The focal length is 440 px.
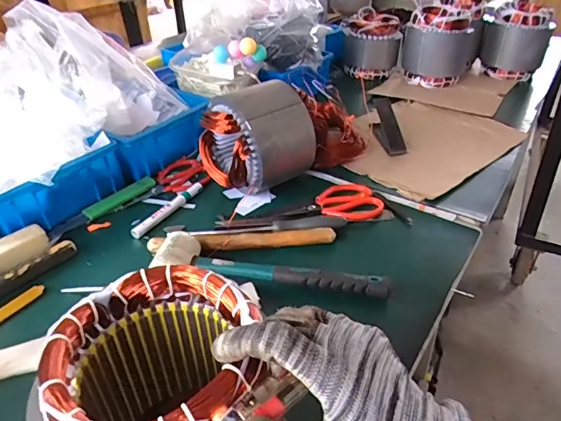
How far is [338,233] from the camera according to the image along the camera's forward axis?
0.616 metres

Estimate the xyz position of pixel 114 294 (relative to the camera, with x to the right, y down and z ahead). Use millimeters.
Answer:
(-116, 59, 319)

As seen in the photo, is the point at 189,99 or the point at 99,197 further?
the point at 189,99

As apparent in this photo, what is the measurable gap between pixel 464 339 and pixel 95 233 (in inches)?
43.52

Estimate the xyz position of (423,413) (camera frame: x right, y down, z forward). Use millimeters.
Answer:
(84, 118, 255)

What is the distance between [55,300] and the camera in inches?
21.59

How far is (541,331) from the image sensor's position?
132.6 cm

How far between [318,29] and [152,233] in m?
0.617

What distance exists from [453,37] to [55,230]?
0.897m

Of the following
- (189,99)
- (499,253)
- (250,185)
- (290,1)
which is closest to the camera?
(250,185)

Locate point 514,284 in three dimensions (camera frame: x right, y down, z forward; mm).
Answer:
(802, 253, 1477)

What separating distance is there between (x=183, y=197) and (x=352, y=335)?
475mm

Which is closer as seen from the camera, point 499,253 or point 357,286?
point 357,286

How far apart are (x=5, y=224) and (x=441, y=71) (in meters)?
1.105

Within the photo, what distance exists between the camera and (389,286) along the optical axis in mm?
521

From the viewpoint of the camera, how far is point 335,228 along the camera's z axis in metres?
0.625

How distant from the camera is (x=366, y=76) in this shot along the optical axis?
1.103 metres

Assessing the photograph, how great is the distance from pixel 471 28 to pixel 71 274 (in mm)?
962

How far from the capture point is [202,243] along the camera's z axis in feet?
1.946

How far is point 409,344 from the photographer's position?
0.505m

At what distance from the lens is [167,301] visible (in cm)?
34.0

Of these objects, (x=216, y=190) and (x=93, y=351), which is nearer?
(x=93, y=351)

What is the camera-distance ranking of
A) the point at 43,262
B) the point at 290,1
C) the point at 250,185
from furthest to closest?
the point at 290,1, the point at 250,185, the point at 43,262
